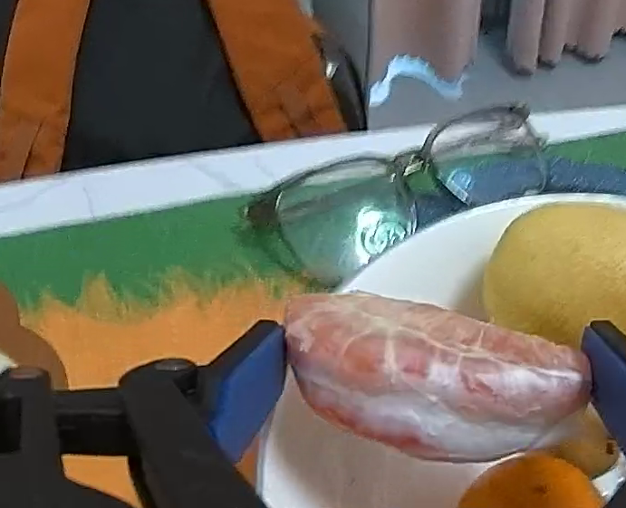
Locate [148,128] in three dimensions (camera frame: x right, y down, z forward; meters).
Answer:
(-0.125, -0.090, 0.487)

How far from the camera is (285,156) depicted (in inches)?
12.53

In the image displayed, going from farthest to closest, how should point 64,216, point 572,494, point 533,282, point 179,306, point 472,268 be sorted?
point 64,216
point 179,306
point 472,268
point 533,282
point 572,494

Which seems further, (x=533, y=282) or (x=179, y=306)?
(x=179, y=306)

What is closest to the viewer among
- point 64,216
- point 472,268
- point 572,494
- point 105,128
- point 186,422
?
point 186,422

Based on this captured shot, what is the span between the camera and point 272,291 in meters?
0.27

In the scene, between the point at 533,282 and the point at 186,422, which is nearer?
the point at 186,422

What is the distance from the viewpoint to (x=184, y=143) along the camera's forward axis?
49.0 centimetres

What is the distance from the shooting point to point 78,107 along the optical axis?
485 millimetres

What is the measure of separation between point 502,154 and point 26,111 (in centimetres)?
36.5

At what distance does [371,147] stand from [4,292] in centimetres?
18.2

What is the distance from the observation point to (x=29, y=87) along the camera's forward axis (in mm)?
481

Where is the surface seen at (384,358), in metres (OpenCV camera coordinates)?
(0.014, 0.021, 0.133)

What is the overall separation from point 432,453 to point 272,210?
0.515 ft

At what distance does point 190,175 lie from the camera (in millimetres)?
315

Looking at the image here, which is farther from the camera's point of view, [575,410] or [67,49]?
[67,49]

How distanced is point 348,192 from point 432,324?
15.0 centimetres

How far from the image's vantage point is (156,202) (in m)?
0.30

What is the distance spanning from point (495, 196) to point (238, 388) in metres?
0.19

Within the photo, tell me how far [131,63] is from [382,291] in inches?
13.96

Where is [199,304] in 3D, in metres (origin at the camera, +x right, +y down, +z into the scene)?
(-0.045, 0.020, 0.265)

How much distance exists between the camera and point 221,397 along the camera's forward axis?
11.3cm

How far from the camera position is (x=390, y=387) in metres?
0.13
